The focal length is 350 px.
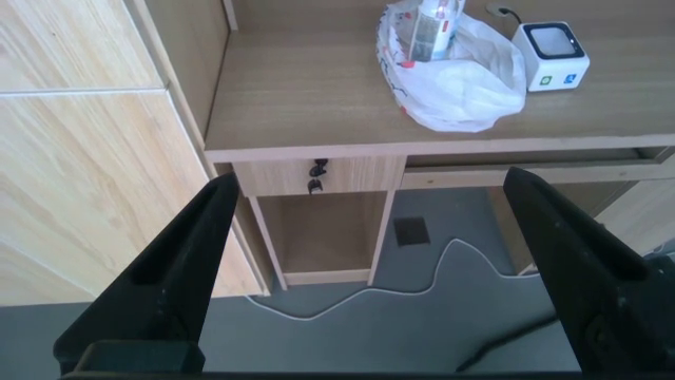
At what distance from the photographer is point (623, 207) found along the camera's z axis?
0.735 m

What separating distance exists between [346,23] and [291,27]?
11.0 centimetres

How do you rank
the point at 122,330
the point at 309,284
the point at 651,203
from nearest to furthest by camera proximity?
the point at 122,330 → the point at 651,203 → the point at 309,284

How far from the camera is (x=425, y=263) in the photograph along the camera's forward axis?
1111 millimetres

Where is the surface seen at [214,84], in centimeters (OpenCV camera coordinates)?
(-20.2, -18.6, 56.9)

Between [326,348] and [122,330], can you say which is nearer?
[122,330]

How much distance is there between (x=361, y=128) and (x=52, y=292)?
915 mm

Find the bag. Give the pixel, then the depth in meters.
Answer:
[454, 73], 0.474 meters

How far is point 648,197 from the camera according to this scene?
0.709 m

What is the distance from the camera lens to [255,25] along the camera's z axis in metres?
0.685

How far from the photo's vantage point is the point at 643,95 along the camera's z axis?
1.940 ft

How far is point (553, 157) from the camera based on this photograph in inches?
24.11

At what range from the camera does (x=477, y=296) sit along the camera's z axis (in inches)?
41.82

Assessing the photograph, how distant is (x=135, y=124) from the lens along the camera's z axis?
1.488ft

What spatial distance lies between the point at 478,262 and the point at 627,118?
651 millimetres

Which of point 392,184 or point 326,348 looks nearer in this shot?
point 392,184

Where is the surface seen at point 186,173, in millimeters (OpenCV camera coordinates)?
(-234, -38, 538)

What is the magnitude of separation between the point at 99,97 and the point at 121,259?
0.454m
